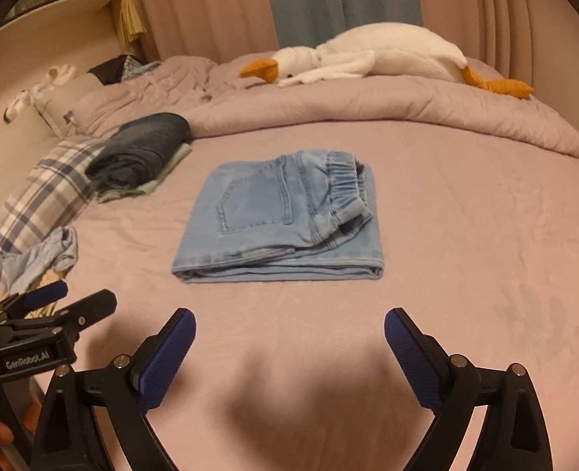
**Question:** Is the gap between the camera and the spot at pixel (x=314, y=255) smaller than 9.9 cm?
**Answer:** no

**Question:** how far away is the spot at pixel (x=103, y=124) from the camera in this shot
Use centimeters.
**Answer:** The spot at pixel (x=103, y=124) sits about 58.4 cm away.

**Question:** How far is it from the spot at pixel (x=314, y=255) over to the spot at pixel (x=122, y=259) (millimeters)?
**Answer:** approx 291 mm

